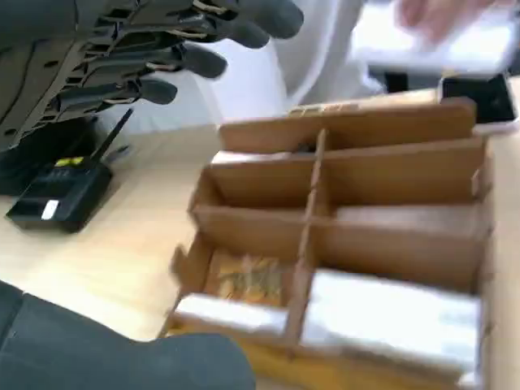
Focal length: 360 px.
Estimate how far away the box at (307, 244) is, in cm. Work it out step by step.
Physical size ≈ 20.4 cm
Edges: (192, 244), (488, 244)
Size in the image = 488 - 192 = 296 px
Distance from the camera = focal length · physical size / size in the image = 360 · 20.4 / 296 = 24.8 cm
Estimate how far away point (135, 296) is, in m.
0.397
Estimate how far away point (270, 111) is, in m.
0.548
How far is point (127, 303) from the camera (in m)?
0.392
